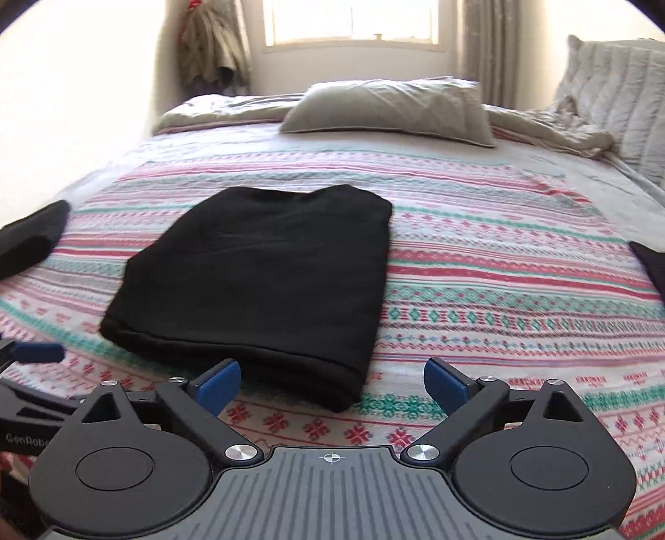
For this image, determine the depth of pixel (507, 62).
The distance from the camera to pixel (507, 62) is 62.4in.
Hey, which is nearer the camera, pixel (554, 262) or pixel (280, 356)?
Out of pixel (554, 262) and pixel (280, 356), closest to the camera is pixel (280, 356).
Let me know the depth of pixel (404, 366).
From the viewpoint of this photo, pixel (404, 366) is 8.8in away.
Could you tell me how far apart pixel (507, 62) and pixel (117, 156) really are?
A straight line from pixel (507, 62) to pixel (117, 156) would be 100.1in long.
